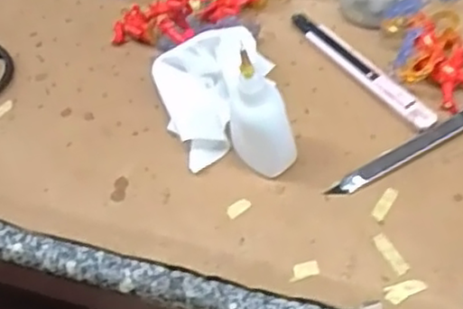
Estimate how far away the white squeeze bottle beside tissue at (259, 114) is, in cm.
38.3
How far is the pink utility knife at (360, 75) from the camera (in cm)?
44.5
